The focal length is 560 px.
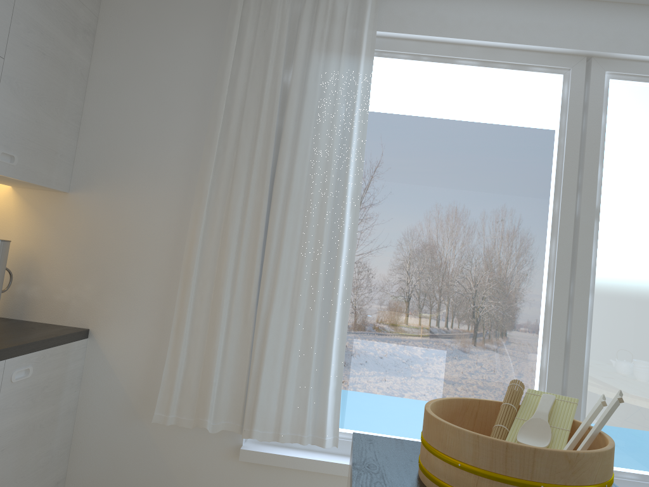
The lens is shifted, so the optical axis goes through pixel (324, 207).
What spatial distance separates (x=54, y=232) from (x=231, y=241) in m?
0.85

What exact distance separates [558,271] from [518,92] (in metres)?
0.85

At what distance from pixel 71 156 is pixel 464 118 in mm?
1835

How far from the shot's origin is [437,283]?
256 cm

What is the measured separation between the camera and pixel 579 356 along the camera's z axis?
2458 millimetres

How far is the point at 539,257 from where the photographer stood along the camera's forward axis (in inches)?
100

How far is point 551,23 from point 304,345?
1826mm

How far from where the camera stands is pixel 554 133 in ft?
8.54

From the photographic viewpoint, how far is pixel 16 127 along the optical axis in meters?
2.17

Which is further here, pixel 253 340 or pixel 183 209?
pixel 183 209

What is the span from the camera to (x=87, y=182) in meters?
2.61

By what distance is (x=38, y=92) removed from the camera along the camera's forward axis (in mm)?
2282

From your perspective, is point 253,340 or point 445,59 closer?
point 253,340

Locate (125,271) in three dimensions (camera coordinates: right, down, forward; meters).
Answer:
(-0.91, 0.29, 2.55)

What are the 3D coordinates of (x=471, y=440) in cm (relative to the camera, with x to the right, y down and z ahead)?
(27, 43, 104)

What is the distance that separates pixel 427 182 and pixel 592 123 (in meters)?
0.80

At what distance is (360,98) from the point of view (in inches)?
99.7

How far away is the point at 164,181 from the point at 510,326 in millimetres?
1706

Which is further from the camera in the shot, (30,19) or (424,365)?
(424,365)

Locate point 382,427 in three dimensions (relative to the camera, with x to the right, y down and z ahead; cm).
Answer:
(26, 98, 250)

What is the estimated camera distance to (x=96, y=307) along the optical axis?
2539mm
